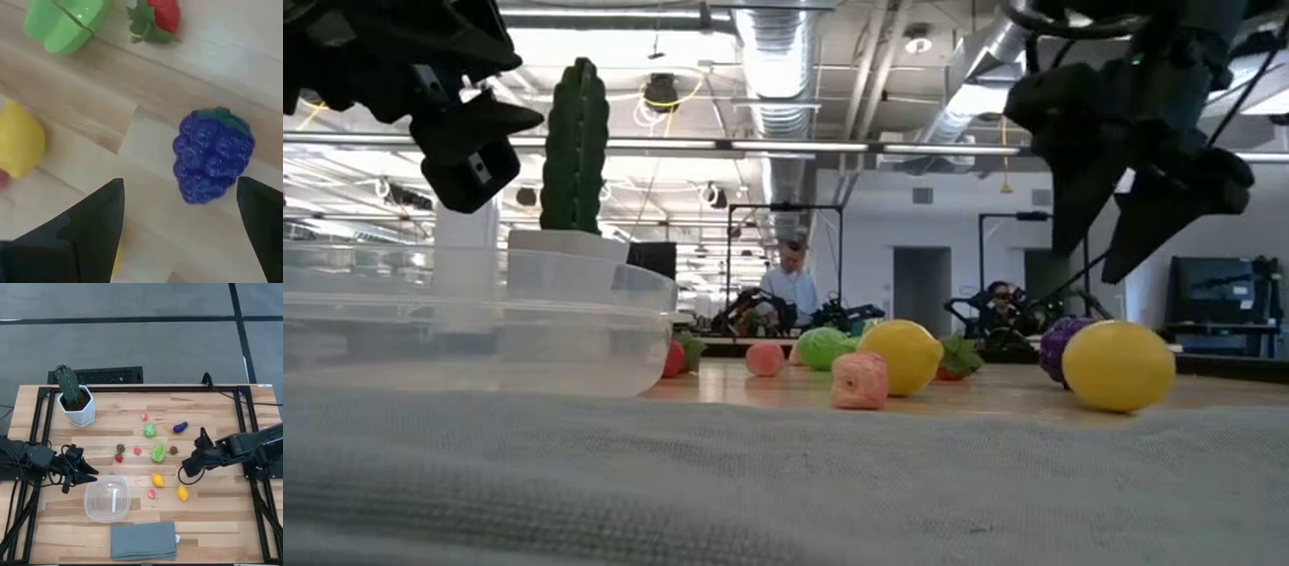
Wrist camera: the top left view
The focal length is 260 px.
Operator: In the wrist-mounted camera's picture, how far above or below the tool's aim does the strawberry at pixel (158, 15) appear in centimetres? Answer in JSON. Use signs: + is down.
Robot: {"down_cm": -7.4}
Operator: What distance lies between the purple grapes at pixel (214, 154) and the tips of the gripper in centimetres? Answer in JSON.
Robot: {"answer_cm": 4.2}
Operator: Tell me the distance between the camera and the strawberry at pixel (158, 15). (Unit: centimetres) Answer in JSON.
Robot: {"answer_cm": 16.2}
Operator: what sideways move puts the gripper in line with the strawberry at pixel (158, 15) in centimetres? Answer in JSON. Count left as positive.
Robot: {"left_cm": 1.0}
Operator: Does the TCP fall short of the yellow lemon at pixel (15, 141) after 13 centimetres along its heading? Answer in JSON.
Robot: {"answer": false}
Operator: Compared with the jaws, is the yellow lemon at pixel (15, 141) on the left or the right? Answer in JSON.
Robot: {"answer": "left"}
